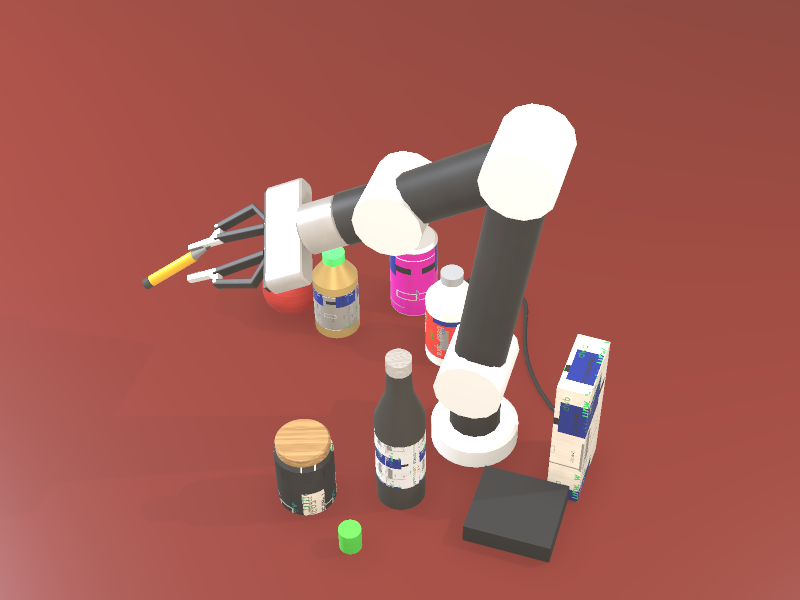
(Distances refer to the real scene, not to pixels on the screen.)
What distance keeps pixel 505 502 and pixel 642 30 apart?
1142 millimetres

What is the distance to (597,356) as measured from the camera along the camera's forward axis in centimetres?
147.4

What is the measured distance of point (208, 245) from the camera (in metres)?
1.587

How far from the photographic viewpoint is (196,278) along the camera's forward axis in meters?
1.569

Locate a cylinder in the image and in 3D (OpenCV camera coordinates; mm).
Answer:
(350,536), at (-57, 274, 1489)

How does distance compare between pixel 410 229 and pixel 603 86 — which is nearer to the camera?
pixel 410 229

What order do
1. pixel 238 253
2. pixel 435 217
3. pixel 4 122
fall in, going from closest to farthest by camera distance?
pixel 435 217, pixel 238 253, pixel 4 122

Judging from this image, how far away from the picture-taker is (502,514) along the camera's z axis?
1513 mm

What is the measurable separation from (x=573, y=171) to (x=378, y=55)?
46.6cm

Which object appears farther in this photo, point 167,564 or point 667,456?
point 667,456

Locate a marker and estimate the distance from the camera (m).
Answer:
[173,268], 1.591 m

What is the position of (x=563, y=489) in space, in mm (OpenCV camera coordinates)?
(195, 227, 1539)

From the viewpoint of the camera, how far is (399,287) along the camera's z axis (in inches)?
69.65

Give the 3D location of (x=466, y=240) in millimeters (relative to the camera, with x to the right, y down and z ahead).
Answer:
(99, -89, 1920)

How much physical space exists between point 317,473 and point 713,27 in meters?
1.288

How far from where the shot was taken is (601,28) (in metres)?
2.351

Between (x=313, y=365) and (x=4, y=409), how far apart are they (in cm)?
40.8

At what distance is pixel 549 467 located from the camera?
1.536 m

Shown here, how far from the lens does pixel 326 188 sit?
2.016 metres
